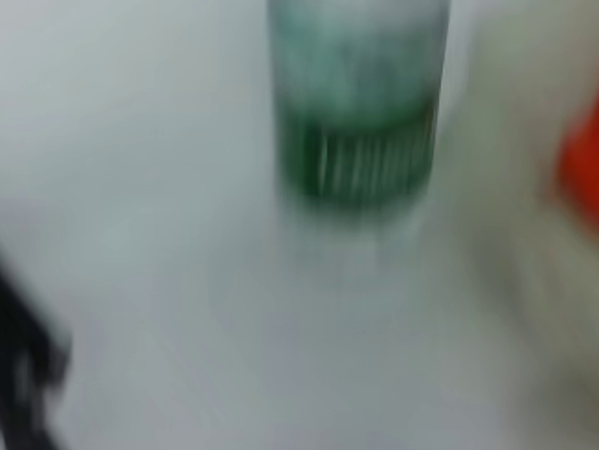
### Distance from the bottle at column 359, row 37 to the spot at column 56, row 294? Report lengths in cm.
Approx. 15.9 centimeters

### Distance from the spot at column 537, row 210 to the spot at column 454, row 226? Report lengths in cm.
Approx. 3.4 centimeters

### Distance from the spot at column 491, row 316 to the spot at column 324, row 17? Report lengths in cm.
Approx. 13.5 centimeters

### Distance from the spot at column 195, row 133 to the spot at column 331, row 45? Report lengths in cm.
Approx. 13.6 centimeters

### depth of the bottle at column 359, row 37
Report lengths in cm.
Approx. 34.3 centimeters

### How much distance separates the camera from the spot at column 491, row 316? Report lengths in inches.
Approx. 16.2 inches

